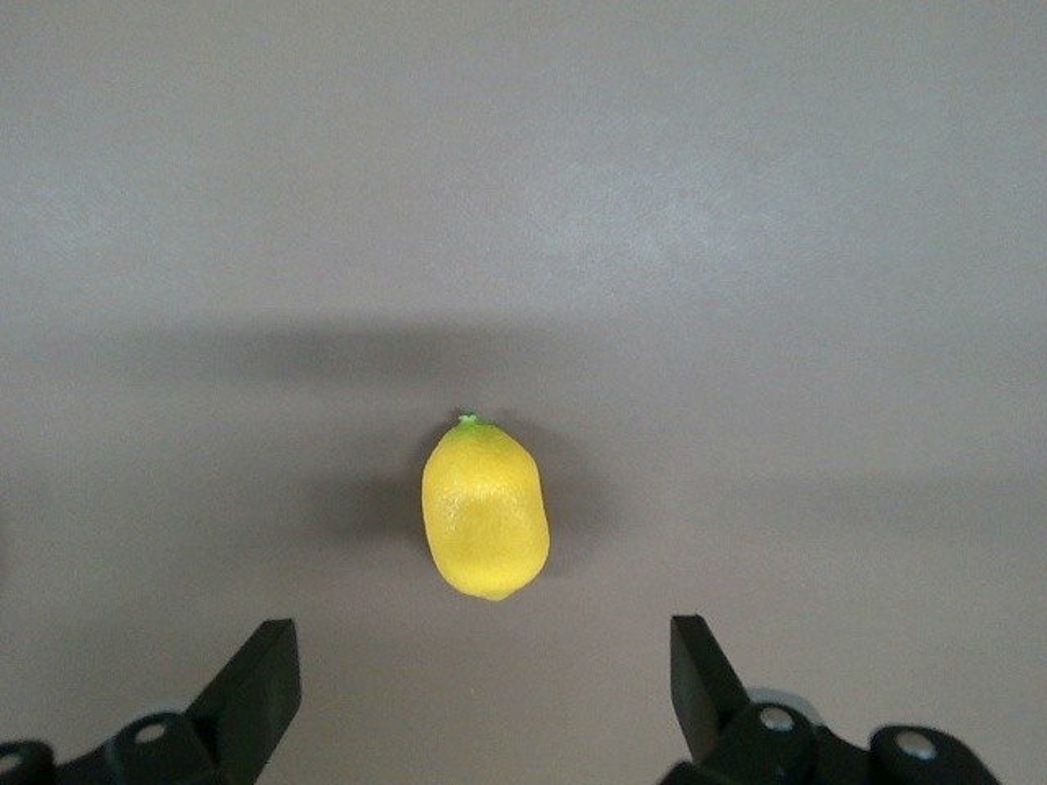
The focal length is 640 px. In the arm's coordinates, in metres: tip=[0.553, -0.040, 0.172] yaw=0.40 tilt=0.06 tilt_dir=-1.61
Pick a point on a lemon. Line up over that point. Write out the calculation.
Lemon: at (481, 489)
Where the gripper would land: (508, 473)
Error right in the image ≈ -0.012 m
Error up in the image ≈ -0.006 m
Image right, in the arm's axes = (cos(yaw), sin(yaw)) = (cos(0.40), sin(0.40)) = (0.921, 0.389)
Image up, in the arm's axes = (-sin(yaw), cos(yaw)) = (-0.389, 0.921)
Move = error right × image right + error up × image up = -0.012 × (0.921, 0.389) + (-0.006) × (-0.389, 0.921) = (-0.009, -0.010) m
New position = tip + move = (0.553, -0.040) + (-0.009, -0.010) = (0.544, -0.050) m
Length of the move = √((-0.009)² + (-0.010)²) = 0.013 m
Lined up before moving (within 0.02 m)? 0.013 < 0.02, so yes
